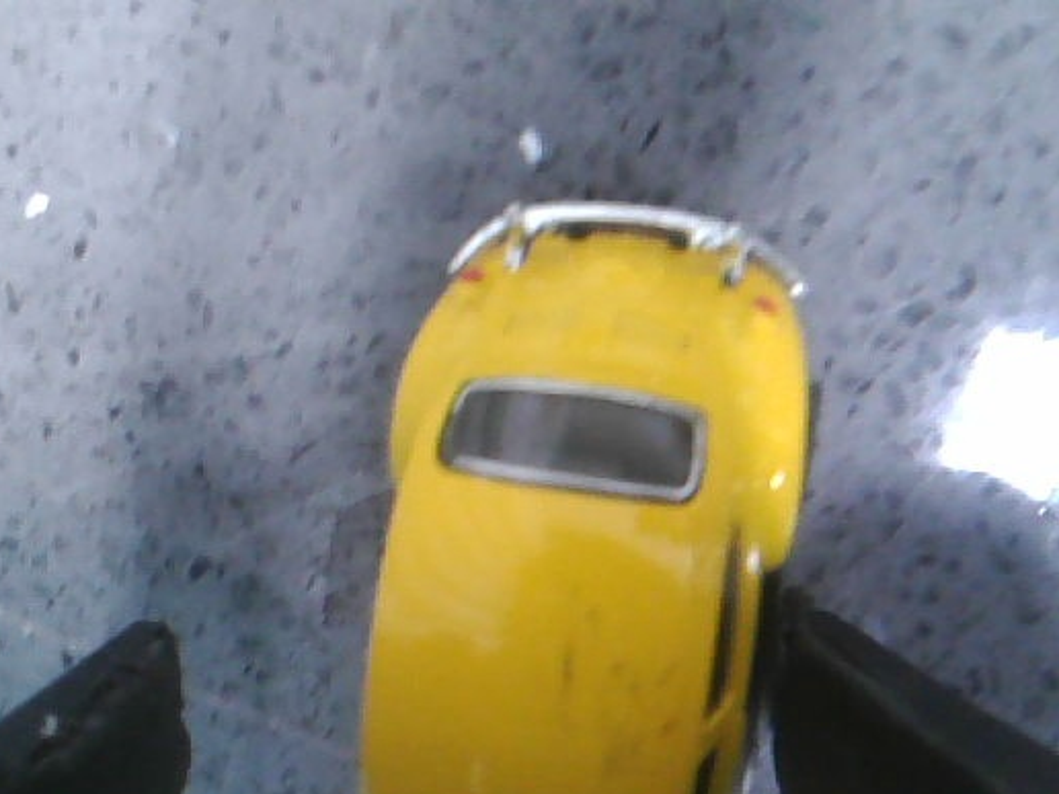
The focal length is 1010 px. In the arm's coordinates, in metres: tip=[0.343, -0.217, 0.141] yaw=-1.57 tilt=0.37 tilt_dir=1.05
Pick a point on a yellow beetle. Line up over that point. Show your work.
Yellow beetle: at (600, 419)
Where the gripper would land: (467, 739)
Offset right in the picture: about 0.015 m
Offset up in the picture: about 0.040 m
Picture right, in the arm's axes = (cos(yaw), sin(yaw)) = (cos(-1.57), sin(-1.57)) = (0.001, -1.000)
Picture up, in the arm's axes = (-sin(yaw), cos(yaw)) = (1.000, 0.001)
Move = offset right * picture right + offset up * picture up = 0.015 * (0.001, -1.000) + 0.040 * (1.000, 0.001) = (0.040, -0.015) m
Goal = tip + move = (0.343, -0.217) + (0.040, -0.015) = (0.383, -0.232) m
Length of the move = sqrt(0.040^2 + (-0.015)^2) = 0.043 m
Lined up to begin with (within 0.02 m)? 0.043 >= 0.02, so no
